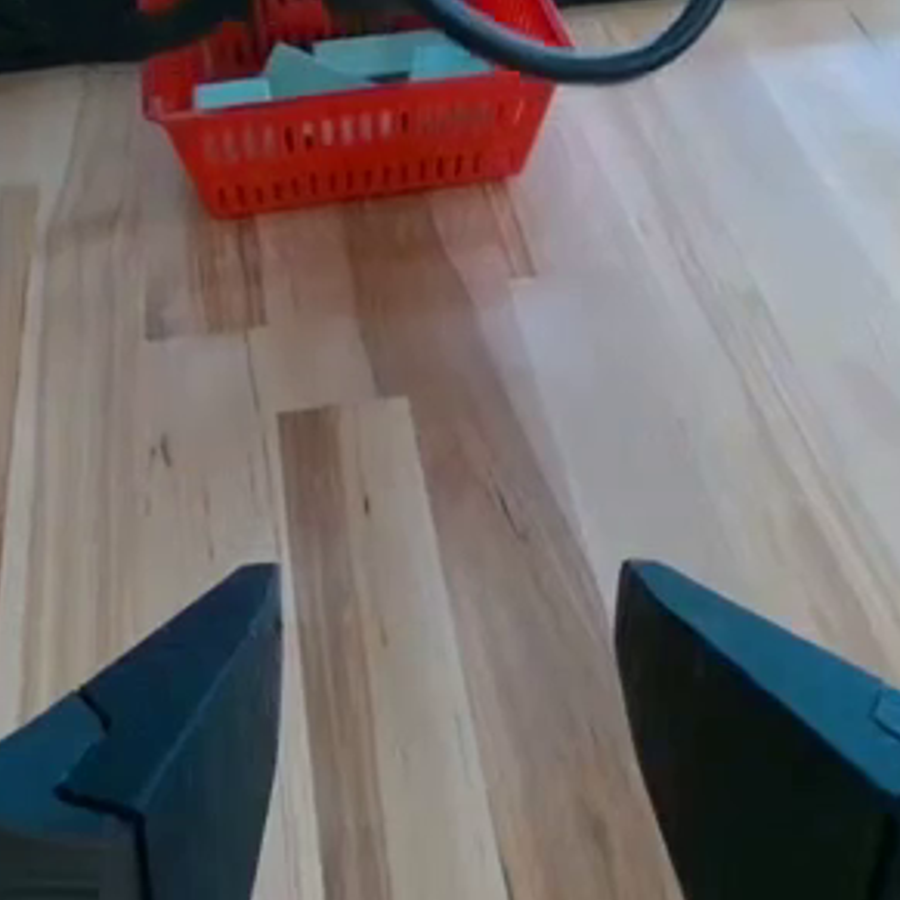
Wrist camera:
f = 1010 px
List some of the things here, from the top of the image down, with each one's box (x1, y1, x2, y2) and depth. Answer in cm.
light green block: [312, 31, 448, 80]; 42.5 cm
light green block: [408, 40, 492, 84]; 40.7 cm
light green block: [266, 43, 371, 99]; 40.9 cm
light green block: [195, 77, 272, 111]; 39.3 cm

